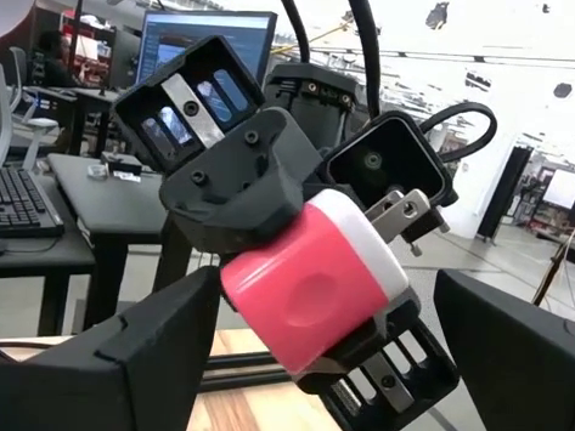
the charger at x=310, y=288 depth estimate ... 8.5 centimeters
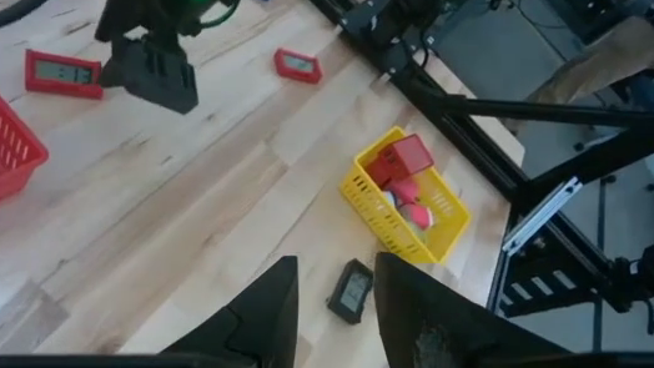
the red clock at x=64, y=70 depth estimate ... 36.3 centimeters
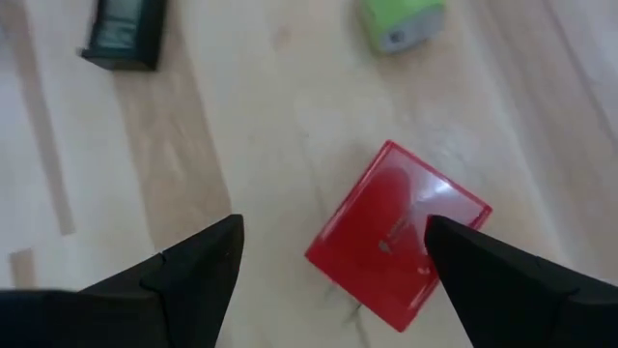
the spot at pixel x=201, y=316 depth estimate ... 7.4 centimeters
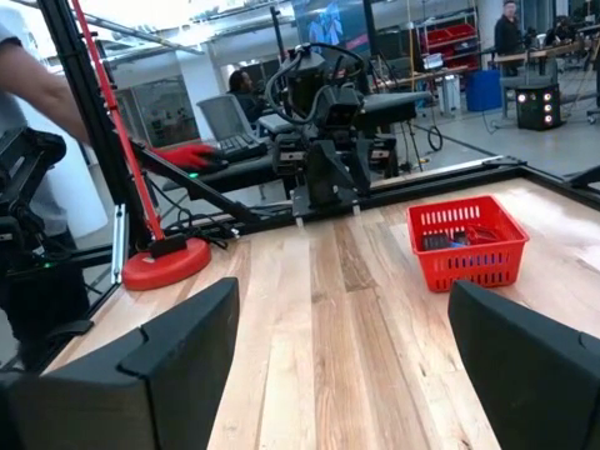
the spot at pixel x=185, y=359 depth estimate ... 7.1 centimeters
